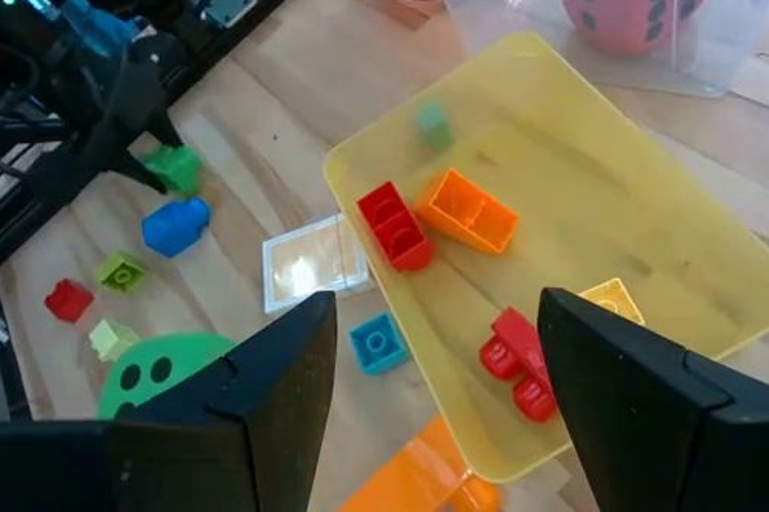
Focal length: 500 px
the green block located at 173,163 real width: 5.1cm
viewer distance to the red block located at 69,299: 48.2cm
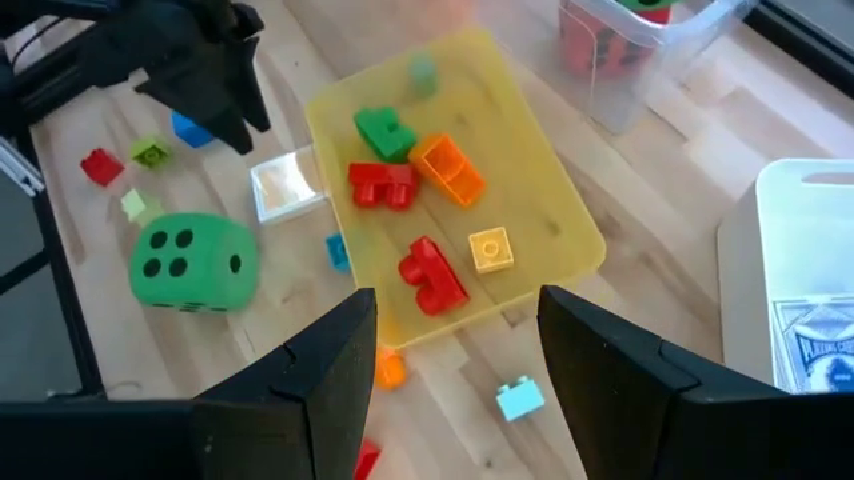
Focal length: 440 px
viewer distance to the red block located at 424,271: 37.0cm
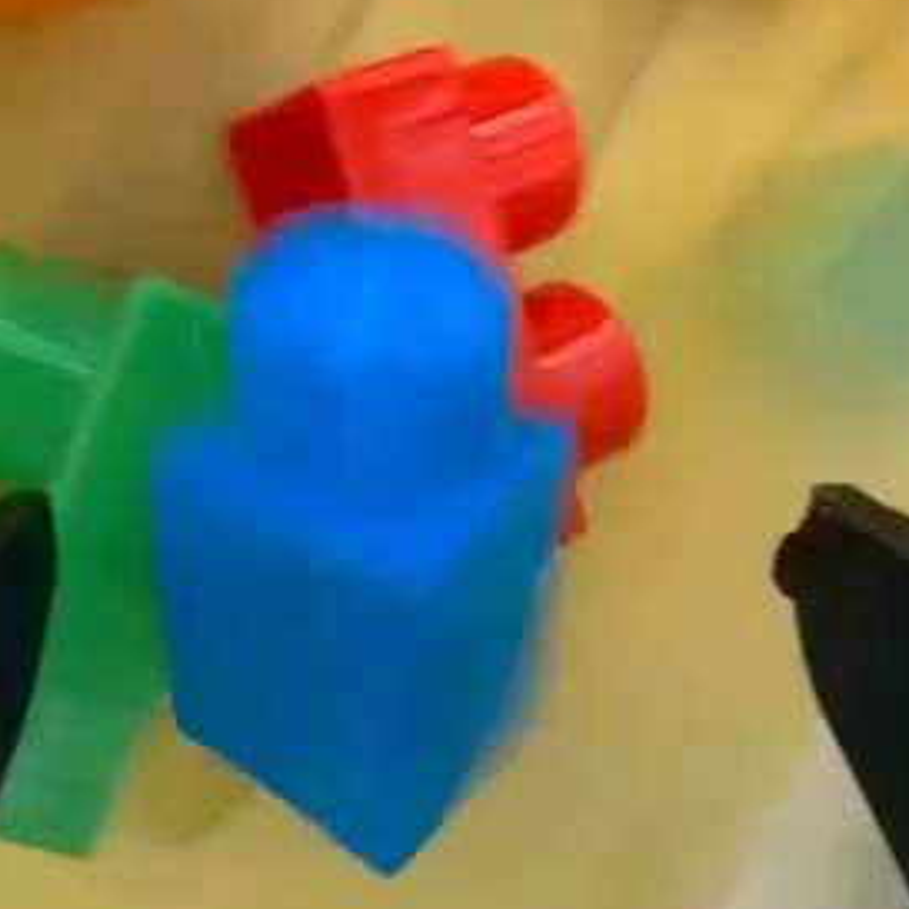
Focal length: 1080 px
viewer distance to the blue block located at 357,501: 9.5cm
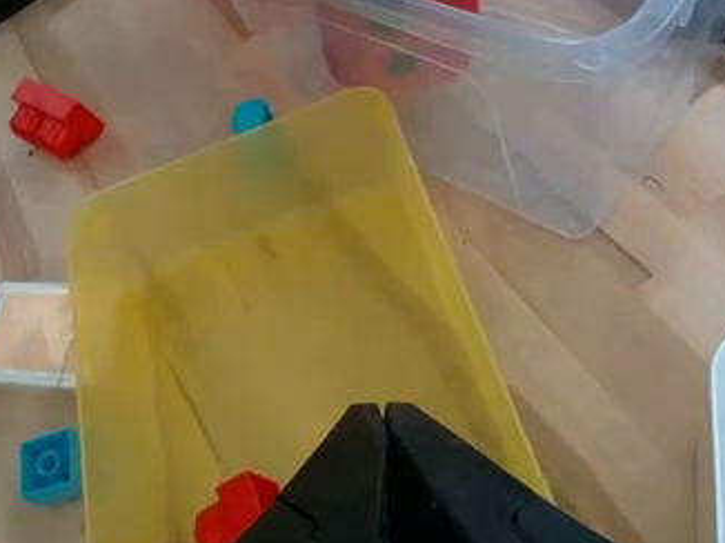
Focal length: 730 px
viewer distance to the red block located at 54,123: 50.8cm
